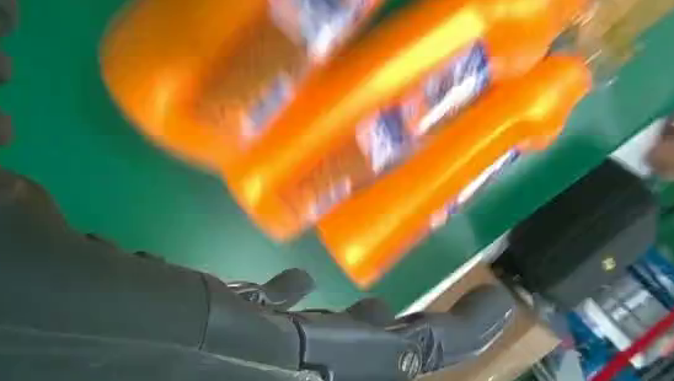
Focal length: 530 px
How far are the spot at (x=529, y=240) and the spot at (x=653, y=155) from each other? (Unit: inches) Roughly 10.1 in.
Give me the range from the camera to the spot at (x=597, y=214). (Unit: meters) The spot at (x=597, y=214) sits about 0.711 m away.
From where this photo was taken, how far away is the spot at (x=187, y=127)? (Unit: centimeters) I'd estimate 25.5 cm.
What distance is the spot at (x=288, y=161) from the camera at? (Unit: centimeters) Its depth is about 31.6 cm.
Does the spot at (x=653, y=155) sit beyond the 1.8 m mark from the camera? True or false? False
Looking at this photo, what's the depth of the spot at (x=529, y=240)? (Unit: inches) About 29.4 in.
